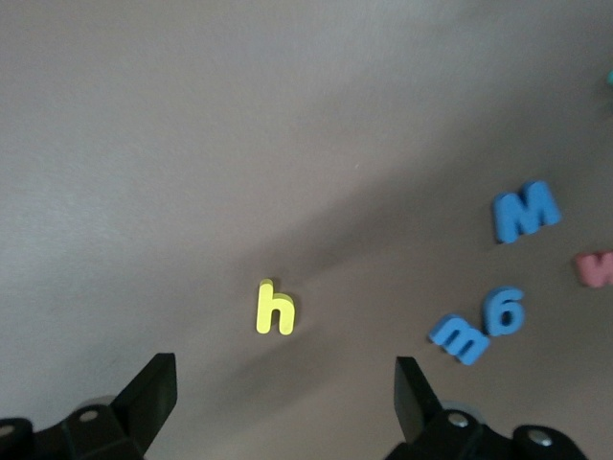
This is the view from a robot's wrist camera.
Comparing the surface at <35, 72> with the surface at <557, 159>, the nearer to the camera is the surface at <35, 72>.
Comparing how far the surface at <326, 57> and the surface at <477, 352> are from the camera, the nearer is the surface at <326, 57>.
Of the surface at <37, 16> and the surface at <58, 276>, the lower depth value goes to the surface at <37, 16>.
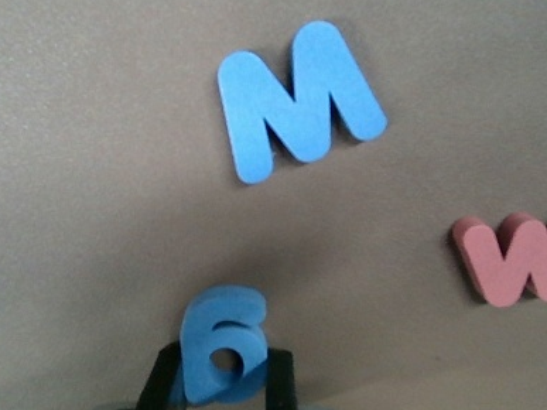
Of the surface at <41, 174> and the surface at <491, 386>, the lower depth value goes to the surface at <41, 174>.
